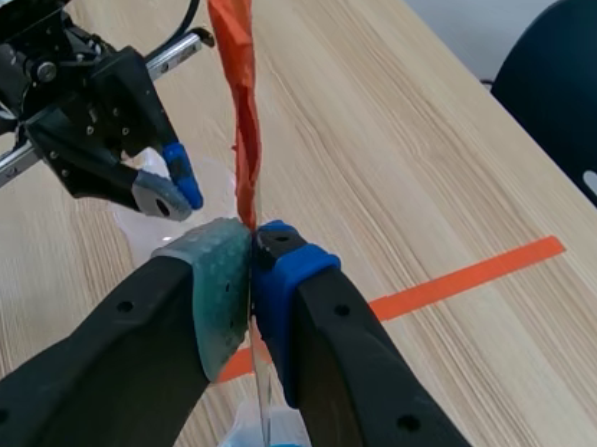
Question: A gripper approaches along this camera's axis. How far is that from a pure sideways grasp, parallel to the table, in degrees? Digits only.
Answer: 52

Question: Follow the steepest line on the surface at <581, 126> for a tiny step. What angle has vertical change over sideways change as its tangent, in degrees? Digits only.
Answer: 89

